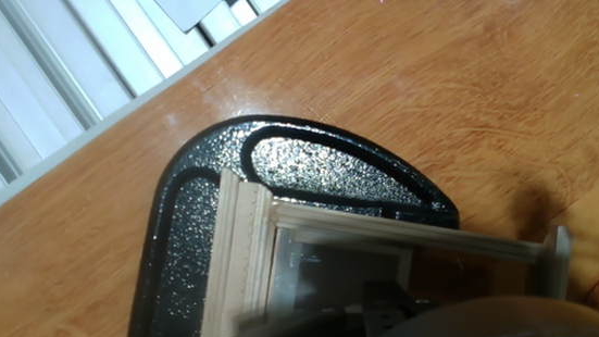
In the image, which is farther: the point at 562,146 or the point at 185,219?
the point at 562,146

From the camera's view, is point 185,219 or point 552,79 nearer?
point 185,219

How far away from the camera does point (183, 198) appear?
225mm

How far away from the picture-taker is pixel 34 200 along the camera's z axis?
0.235 metres

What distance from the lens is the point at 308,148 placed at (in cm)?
22.6

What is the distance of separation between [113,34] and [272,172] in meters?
0.105

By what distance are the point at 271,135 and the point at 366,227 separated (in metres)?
0.061

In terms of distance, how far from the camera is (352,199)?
225mm

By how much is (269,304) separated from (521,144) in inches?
5.81

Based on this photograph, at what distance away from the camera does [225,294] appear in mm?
206

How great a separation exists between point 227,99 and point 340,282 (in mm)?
103

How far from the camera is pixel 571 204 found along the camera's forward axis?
24.7cm

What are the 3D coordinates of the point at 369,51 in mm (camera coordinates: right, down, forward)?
(35, -58, 247)

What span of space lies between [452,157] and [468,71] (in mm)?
44

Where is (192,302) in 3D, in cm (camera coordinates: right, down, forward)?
(-4.8, 6.1, 22.2)

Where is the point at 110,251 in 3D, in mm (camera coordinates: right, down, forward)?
(-91, 40, 235)

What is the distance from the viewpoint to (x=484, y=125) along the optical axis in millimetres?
247

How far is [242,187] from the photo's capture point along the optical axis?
8.19 inches

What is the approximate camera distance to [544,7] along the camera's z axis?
0.828 feet

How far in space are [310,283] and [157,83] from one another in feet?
0.400
